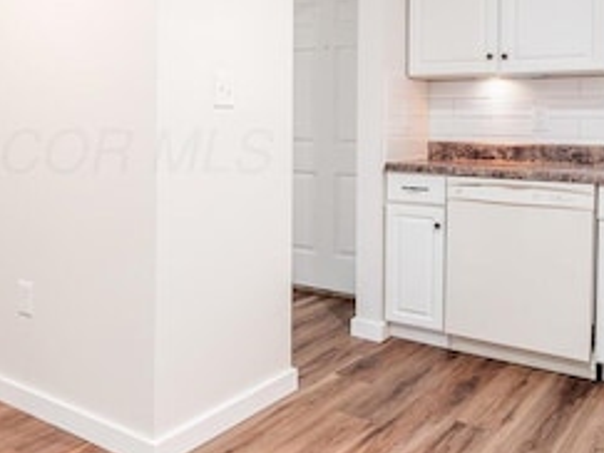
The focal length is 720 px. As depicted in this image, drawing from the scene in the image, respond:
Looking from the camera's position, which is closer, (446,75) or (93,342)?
(93,342)

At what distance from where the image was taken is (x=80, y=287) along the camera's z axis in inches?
96.5

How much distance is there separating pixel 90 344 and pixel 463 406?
1.50 meters

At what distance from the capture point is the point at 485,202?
361cm

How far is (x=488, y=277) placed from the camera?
3642 millimetres

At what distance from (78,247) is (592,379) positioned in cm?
230

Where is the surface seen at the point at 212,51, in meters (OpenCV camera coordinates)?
(-0.31, -0.61, 2.45)

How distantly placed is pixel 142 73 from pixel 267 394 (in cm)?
136

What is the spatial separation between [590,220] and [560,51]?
84 centimetres

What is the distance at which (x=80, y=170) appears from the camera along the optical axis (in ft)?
7.90

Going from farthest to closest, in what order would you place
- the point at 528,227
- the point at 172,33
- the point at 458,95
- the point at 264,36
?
the point at 458,95 > the point at 528,227 > the point at 264,36 > the point at 172,33

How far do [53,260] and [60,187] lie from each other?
0.27 m

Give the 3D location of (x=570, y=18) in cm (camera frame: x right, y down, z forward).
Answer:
(118, -98, 366)

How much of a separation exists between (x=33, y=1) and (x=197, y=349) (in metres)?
1.39

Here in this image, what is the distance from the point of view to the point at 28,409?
2.62 m

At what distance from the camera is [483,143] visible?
13.6ft

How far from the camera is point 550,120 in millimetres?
4031

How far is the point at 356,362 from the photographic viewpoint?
11.6 ft

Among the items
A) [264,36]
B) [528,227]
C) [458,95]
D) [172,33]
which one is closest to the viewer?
[172,33]

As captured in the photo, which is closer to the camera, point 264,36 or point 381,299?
point 264,36

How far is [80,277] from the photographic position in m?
2.45

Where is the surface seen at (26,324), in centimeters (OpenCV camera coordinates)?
(-105, 38, 262)
